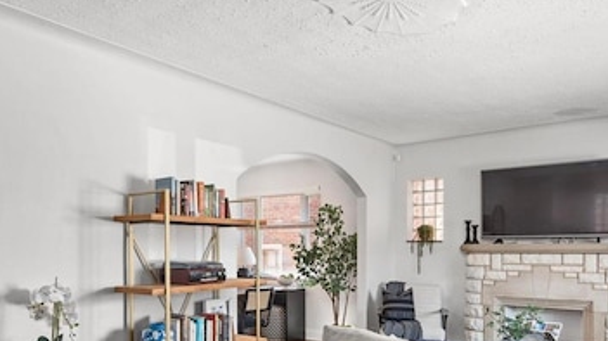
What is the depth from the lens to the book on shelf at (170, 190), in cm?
323.6
